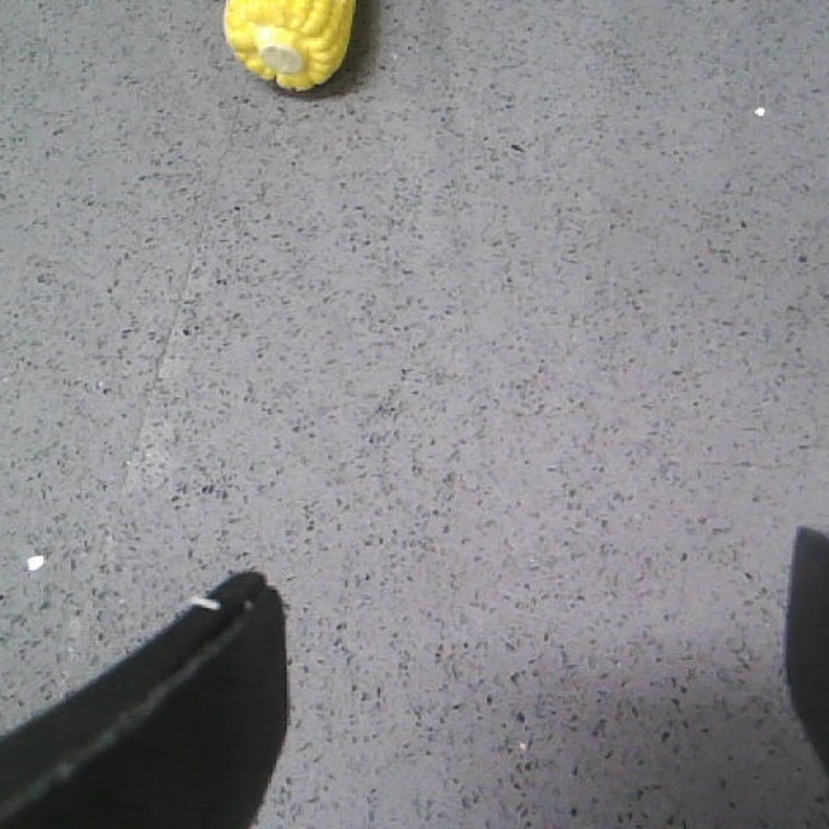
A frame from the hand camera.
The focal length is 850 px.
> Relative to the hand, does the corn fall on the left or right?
Left, judging by the image.
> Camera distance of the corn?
The depth is 35.1cm.
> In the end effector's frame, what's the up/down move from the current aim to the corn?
Estimate: 8.3cm up.
